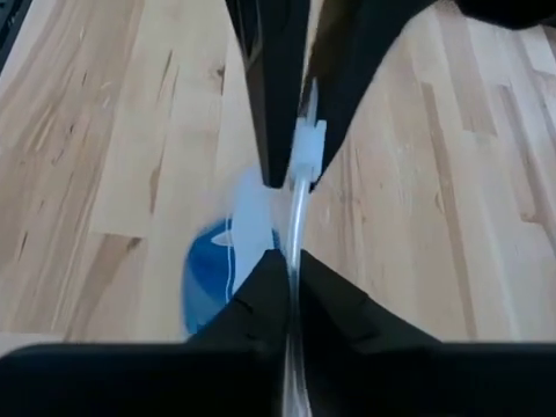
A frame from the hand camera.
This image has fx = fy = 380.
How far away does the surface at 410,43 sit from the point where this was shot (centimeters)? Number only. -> 46.0
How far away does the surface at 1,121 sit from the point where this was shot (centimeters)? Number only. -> 27.9
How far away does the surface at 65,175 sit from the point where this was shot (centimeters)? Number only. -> 27.7
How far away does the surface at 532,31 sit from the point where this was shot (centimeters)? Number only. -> 54.0
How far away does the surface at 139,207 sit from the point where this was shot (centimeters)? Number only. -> 28.4
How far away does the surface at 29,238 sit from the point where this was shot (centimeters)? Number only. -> 25.2
